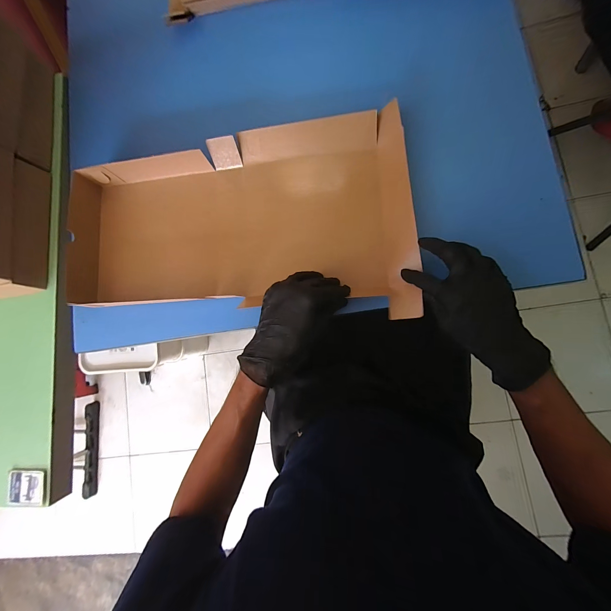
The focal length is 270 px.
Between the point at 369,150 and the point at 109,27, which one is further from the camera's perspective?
the point at 109,27

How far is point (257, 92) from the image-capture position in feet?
1.905

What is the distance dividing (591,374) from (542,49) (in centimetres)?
137.8

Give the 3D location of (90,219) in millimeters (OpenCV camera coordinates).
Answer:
(-383, -153, 472)

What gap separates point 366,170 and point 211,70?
0.409 meters

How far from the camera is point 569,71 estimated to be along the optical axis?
41.35 inches

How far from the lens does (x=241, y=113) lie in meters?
0.595

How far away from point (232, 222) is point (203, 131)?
0.301 metres

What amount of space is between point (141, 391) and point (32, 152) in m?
1.056

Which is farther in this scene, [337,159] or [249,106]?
[249,106]

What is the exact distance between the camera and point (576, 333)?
1019 mm

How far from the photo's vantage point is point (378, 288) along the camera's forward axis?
0.401 m

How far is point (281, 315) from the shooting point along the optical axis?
1.045 ft

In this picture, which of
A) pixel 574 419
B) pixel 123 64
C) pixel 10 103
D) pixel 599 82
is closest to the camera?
pixel 574 419

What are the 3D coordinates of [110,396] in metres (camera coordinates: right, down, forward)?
(-0.929, 0.432, 1.260)

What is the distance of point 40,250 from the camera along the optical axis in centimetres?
47.6

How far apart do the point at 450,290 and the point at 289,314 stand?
196mm

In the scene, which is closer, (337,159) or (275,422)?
(337,159)

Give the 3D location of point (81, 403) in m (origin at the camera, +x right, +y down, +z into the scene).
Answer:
(-1.008, 0.440, 1.196)

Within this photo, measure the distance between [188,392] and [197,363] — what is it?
15.0cm

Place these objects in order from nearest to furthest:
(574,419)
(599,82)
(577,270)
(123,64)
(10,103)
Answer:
(574,419)
(577,270)
(10,103)
(123,64)
(599,82)

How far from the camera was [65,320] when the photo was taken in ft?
1.554

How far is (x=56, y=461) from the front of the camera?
0.457 m
